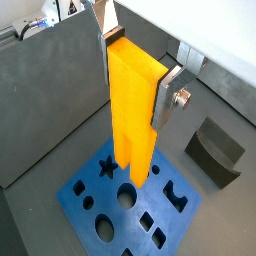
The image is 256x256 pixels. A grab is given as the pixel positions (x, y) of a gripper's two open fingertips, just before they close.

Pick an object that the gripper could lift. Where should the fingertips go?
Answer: [[212, 182], [213, 154]]

